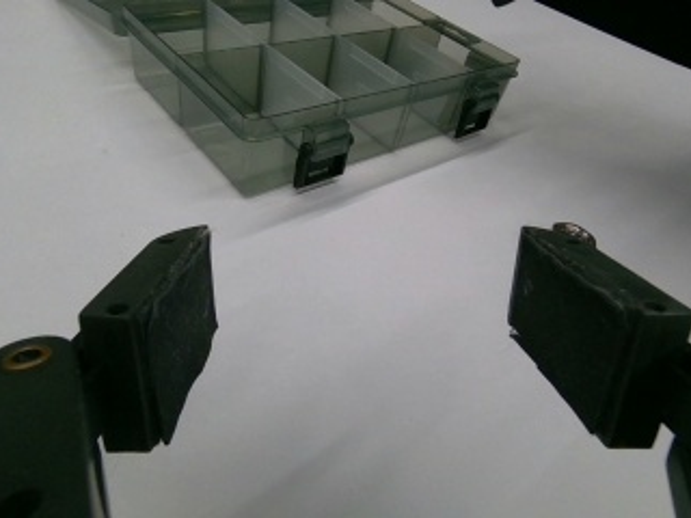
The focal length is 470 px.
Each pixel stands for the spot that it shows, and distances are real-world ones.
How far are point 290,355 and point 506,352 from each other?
0.277ft

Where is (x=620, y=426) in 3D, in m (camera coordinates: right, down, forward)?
(0.044, 0.027, 0.076)

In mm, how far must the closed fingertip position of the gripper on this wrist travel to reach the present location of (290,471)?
75

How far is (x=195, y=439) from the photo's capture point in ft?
0.452

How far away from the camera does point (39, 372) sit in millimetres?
63

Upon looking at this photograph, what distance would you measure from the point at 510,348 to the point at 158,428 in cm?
14.7

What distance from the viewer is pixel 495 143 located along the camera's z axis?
0.301 m

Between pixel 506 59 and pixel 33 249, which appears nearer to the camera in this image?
pixel 33 249

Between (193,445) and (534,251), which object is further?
(193,445)

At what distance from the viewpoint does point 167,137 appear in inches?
9.42

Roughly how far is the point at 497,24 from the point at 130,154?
0.412 meters

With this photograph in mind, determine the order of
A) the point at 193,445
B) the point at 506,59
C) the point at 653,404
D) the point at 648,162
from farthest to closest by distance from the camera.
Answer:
1. the point at 648,162
2. the point at 506,59
3. the point at 193,445
4. the point at 653,404

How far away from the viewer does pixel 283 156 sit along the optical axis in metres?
0.214

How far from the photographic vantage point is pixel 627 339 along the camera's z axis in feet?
0.235

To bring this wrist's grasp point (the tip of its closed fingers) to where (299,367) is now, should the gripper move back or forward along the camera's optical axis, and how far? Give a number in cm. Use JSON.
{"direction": "forward", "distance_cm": 5.4}

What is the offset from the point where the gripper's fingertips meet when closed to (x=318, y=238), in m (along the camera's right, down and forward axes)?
(-0.014, -0.005, 0.100)

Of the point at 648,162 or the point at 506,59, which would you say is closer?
the point at 506,59

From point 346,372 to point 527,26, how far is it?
479 millimetres

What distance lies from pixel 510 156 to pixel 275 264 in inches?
7.03

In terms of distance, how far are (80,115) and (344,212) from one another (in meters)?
0.147

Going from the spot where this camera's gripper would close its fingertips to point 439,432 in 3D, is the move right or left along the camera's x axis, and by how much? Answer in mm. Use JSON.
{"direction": "right", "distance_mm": 29}

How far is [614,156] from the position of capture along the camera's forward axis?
0.323 meters

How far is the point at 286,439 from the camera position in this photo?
14.3 cm

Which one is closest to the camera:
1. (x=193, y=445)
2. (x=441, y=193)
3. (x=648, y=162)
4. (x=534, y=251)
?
(x=534, y=251)

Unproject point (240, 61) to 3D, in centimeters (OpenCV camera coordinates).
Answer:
(-5.4, -10.2, 23.9)

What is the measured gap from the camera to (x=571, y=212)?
0.263m

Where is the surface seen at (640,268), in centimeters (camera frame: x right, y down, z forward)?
(14.9, 0.5, 24.0)
